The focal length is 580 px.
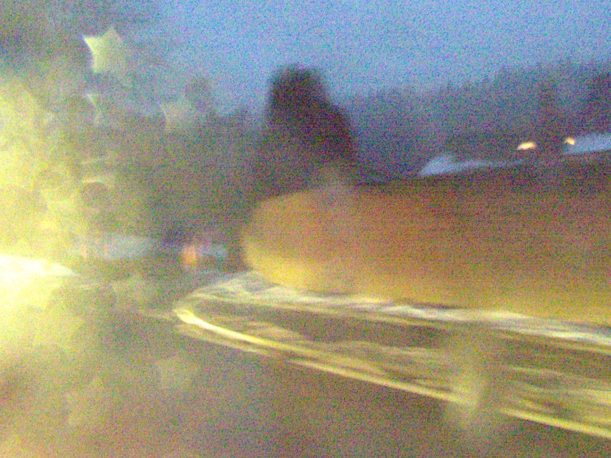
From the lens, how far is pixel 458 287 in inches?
303

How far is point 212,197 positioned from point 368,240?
61.5m

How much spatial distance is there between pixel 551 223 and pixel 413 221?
2099 mm

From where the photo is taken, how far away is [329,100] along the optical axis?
2062cm

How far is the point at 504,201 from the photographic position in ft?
23.5

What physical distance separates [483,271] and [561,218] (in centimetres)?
131

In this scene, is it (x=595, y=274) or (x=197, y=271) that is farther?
(x=197, y=271)

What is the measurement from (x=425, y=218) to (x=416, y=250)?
0.49 metres

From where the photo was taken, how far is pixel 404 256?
331 inches

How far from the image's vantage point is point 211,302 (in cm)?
1048

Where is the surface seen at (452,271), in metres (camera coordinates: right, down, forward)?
(2.02, 0.56, 7.82)

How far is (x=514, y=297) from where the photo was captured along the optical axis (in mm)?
7067

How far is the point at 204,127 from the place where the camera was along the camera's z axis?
7310cm

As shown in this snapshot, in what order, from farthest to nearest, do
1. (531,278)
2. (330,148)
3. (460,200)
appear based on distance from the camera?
(330,148)
(460,200)
(531,278)

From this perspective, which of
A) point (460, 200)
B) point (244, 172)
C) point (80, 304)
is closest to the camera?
point (460, 200)

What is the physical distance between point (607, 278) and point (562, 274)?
1.74ft

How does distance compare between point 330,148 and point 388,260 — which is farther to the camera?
point 330,148

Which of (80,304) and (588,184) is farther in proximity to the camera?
(80,304)

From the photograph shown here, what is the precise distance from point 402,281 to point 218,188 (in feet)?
191

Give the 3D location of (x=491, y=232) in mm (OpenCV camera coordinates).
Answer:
(2402, 45, 7298)

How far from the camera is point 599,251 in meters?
6.25

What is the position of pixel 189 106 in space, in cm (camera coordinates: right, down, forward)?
(-1412, -1485, 7427)

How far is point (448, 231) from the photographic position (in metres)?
7.83
